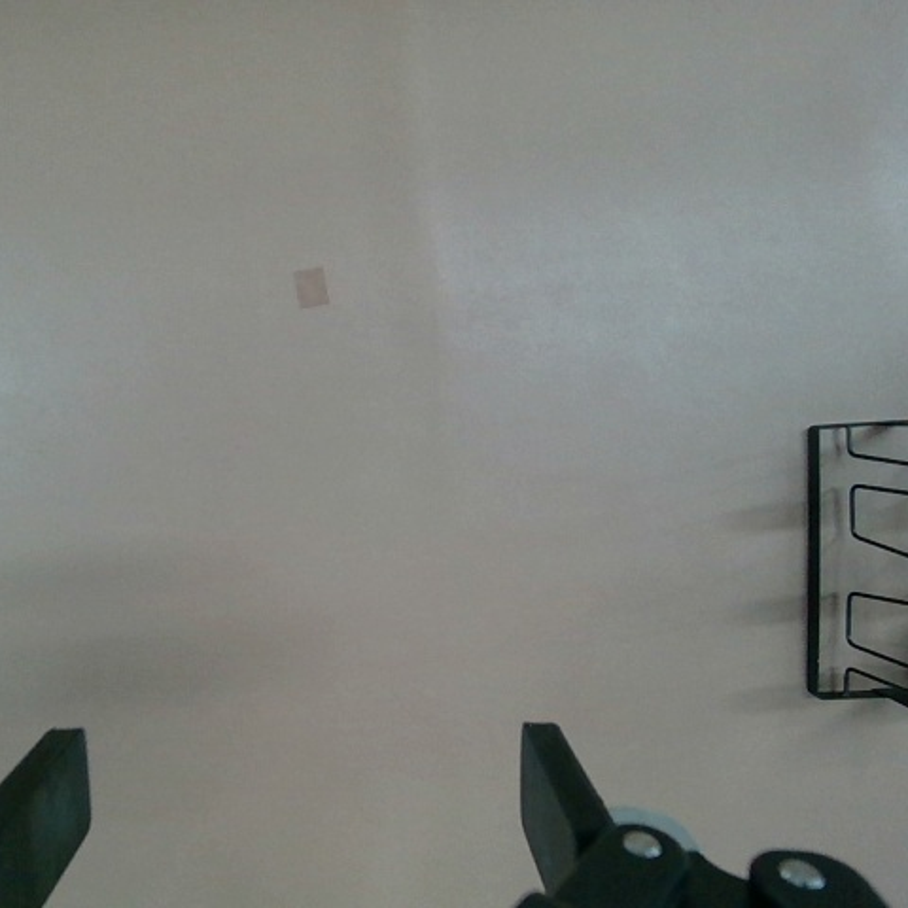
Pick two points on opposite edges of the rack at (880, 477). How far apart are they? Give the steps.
Real size: about 22.6 cm
Edge pixels: (880, 422), (880, 697)
Apparent size = 697 - 422 = 275 px
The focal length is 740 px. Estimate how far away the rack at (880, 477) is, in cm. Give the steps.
Distance = focal length * real size / apparent size = 740 * 22.6 / 275 = 60.8 cm
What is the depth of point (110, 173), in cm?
56.8
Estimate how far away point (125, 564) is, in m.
0.59
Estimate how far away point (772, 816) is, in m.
0.61
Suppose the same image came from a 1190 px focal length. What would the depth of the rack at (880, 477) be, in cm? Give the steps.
Distance = focal length * real size / apparent size = 1190 * 22.6 / 275 = 97.8 cm
